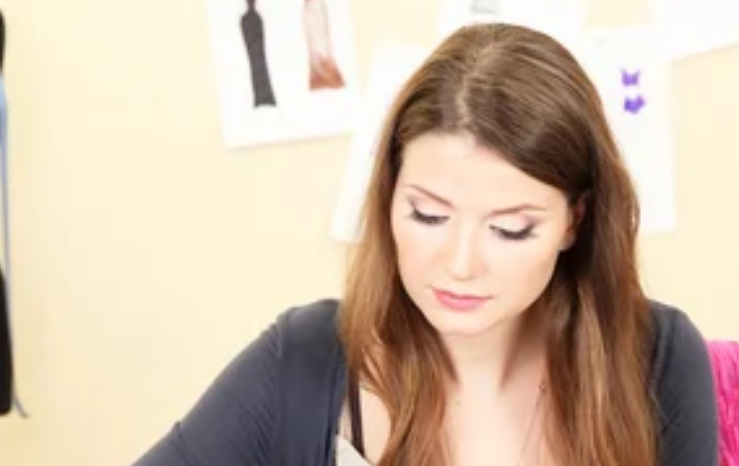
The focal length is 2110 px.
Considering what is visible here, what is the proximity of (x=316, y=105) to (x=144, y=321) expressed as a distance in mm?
557

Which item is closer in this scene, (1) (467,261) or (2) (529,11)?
(1) (467,261)

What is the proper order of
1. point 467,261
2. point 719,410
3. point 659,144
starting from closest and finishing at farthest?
1. point 467,261
2. point 719,410
3. point 659,144

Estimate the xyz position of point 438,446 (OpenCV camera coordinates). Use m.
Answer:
(0.08, 0.23, 2.32)

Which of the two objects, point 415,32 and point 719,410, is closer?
point 719,410

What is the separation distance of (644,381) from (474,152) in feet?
1.16

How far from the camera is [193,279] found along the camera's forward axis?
167 inches

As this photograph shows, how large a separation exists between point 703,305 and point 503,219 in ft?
6.78

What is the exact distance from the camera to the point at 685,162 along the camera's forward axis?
13.6ft

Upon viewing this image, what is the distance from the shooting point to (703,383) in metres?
2.36

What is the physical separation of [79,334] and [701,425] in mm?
2160

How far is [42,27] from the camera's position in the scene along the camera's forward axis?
425 cm

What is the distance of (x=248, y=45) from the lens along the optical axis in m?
4.24

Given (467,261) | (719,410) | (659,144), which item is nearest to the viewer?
(467,261)

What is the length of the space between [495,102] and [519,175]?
80 mm

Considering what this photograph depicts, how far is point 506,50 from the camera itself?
2.25m

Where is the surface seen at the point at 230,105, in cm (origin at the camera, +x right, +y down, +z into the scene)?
(-28, -25, 424)

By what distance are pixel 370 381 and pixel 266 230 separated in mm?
1919

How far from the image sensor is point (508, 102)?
219cm

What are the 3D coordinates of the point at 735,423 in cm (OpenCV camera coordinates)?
(46, 24, 263)

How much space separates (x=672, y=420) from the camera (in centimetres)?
234

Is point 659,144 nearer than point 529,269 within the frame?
No

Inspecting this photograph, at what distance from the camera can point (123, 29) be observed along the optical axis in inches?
167
